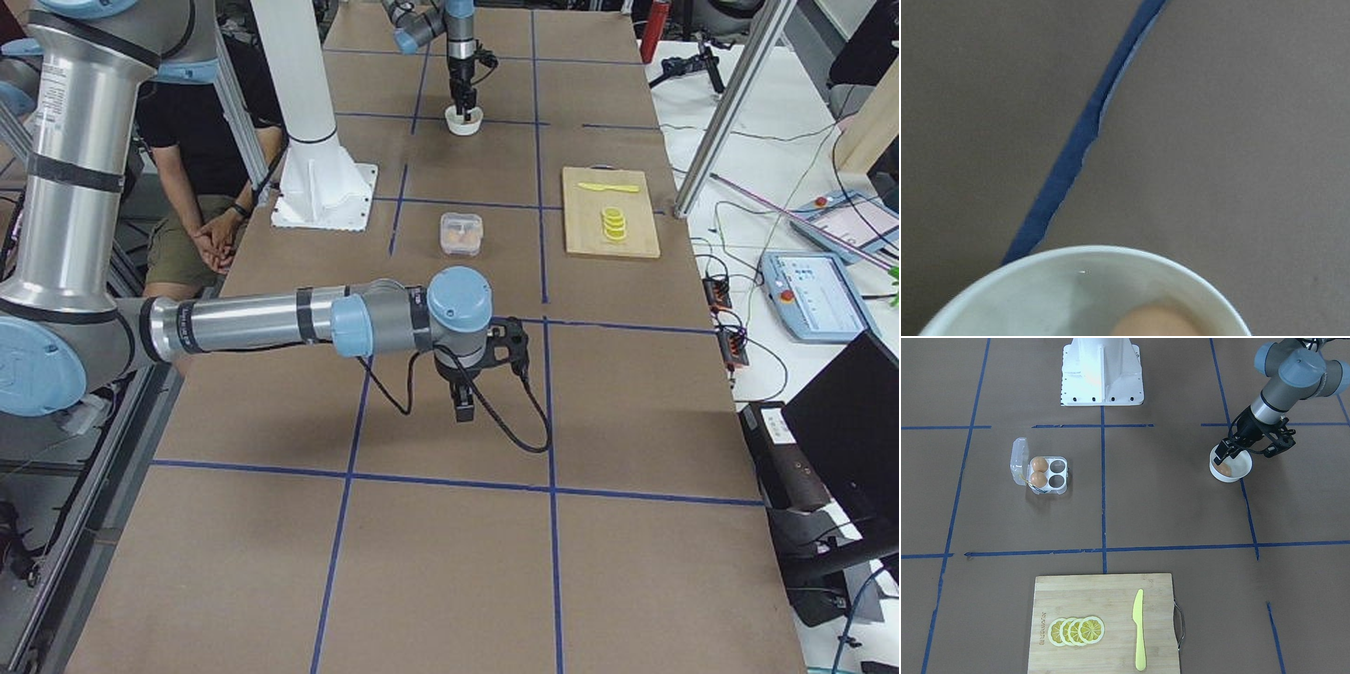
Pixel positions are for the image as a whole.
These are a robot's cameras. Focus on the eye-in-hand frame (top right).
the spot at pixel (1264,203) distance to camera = 20.9 cm
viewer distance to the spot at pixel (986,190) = 18.3 cm
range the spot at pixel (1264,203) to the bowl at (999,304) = 11.6 cm
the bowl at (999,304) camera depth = 17.8 cm
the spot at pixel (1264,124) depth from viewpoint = 21.0 cm
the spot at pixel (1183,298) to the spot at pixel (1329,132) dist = 10.0 cm
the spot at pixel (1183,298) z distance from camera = 18.3 cm
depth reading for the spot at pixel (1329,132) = 21.7 cm
